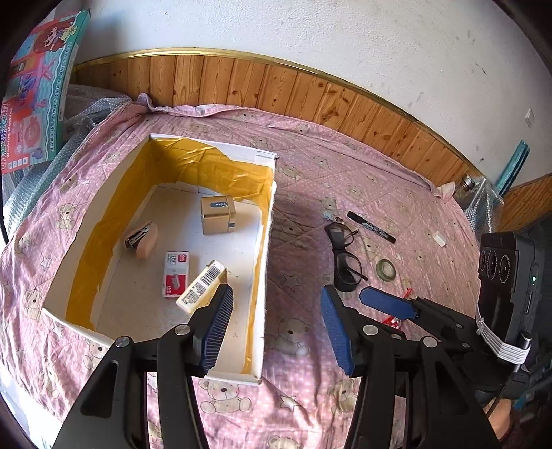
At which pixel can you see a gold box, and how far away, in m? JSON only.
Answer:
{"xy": [217, 214], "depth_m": 0.305}

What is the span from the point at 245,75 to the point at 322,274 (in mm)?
554

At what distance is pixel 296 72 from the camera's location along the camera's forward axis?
18.07 inches

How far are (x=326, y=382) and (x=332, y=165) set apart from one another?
0.529 meters

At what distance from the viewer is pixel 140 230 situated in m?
0.279

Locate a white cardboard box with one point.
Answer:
(267, 221)

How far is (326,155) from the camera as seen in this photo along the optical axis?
58.7cm

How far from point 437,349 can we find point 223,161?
34.6cm

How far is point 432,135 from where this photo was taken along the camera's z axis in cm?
54.7

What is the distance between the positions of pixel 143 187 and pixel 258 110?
1.355 feet

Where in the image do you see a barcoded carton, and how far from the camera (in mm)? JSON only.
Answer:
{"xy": [202, 287], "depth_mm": 230}

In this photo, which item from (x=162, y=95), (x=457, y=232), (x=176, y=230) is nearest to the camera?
(x=176, y=230)

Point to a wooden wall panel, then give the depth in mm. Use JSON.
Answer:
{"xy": [276, 90], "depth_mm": 508}

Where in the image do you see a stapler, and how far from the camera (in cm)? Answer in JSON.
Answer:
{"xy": [141, 238], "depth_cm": 26.9}

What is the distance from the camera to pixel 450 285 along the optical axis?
1.369ft

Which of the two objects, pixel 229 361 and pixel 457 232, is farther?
pixel 457 232

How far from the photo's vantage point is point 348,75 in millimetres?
454

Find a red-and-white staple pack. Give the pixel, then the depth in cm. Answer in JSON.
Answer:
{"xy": [176, 273], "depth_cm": 26.6}

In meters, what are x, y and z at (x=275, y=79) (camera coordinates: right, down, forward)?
(0.000, -0.433, 0.481)

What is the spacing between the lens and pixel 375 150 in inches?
24.94

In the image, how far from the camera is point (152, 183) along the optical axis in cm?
33.7

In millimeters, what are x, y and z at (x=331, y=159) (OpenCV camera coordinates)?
(163, -222, 585)

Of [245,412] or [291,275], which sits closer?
[245,412]
